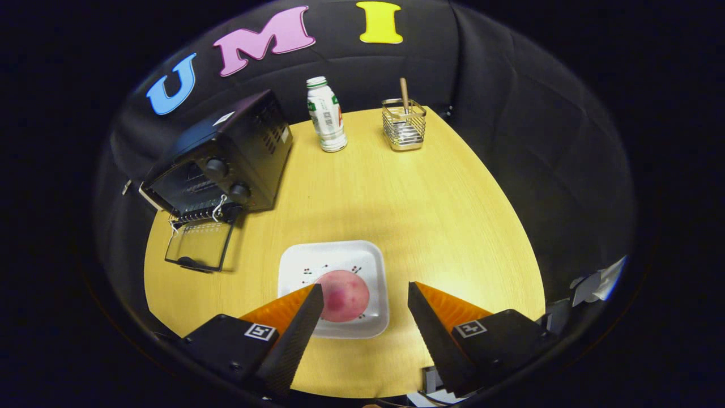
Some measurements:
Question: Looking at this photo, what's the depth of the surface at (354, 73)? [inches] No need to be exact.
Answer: Around 19in.

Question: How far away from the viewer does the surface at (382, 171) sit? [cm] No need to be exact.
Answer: It's about 35cm away.

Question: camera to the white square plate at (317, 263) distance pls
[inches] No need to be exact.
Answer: Around 10in.

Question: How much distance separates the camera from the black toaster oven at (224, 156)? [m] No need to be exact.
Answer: The black toaster oven at (224, 156) sits about 0.19m away.

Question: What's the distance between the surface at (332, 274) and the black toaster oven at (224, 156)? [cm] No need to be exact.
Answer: approx 25cm

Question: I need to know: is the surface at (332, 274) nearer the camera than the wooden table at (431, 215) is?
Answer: yep

